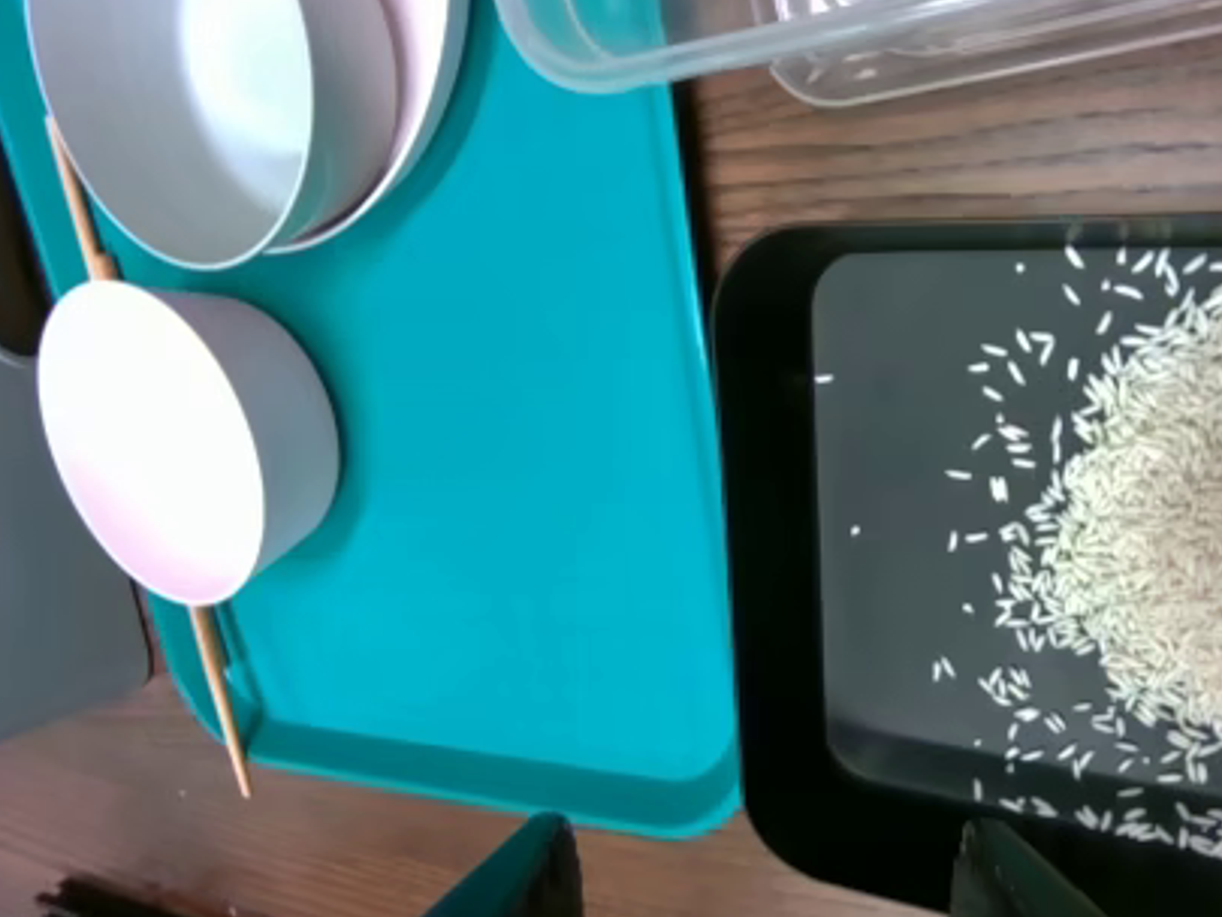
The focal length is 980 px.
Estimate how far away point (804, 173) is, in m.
0.268
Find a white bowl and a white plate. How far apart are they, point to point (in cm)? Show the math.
White bowl: pixel (182, 396), depth ≈ 35.6 cm
White plate: pixel (423, 58), depth ≈ 29.1 cm
Difference across the image ≈ 14.5 cm
Depth difference = 35.6 − 29.1 = 6.5 cm
Straight-line distance = √(difference across the image² + depth difference²) = √(14.5² + 6.5²) = 15.9 cm
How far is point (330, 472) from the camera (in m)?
0.365
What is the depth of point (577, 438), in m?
0.327
